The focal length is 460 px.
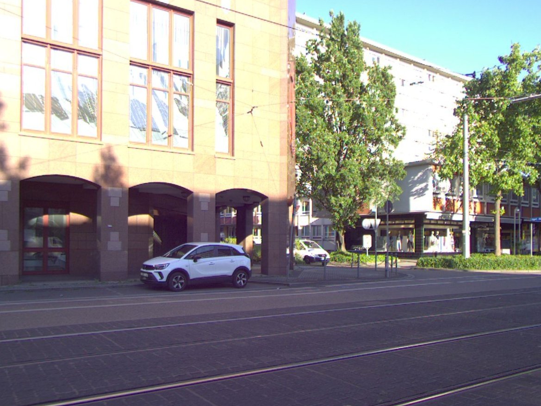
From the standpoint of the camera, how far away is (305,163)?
40.7m

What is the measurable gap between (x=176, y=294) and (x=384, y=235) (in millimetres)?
35884

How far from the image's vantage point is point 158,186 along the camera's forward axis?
20.3m

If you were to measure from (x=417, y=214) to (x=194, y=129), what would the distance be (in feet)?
94.1

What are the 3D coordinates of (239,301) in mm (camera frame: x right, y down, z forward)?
(-746, 2205, 10529)

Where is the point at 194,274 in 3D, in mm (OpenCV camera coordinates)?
(-2650, 2372, 15440)

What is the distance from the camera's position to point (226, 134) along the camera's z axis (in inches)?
765

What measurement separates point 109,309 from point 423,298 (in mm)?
7030

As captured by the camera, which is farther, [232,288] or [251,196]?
[251,196]

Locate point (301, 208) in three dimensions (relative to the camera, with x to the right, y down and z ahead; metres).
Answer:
(4.60, 0.78, 70.95)

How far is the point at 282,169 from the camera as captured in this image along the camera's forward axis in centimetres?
2069

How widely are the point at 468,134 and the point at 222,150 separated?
24.7 metres

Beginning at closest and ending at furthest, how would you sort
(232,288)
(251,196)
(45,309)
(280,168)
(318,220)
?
(45,309)
(232,288)
(280,168)
(251,196)
(318,220)

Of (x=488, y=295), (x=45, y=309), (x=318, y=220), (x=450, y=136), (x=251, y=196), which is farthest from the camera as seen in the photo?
(x=318, y=220)

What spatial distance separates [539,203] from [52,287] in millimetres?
53244

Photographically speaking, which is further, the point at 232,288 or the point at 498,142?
the point at 498,142

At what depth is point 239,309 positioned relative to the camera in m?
8.78

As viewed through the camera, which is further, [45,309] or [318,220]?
[318,220]

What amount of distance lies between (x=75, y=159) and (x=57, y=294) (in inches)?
220

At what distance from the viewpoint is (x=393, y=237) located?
44.1 m

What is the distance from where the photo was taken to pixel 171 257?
14938 mm

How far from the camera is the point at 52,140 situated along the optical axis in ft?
49.1

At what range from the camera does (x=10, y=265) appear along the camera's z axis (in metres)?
14.0
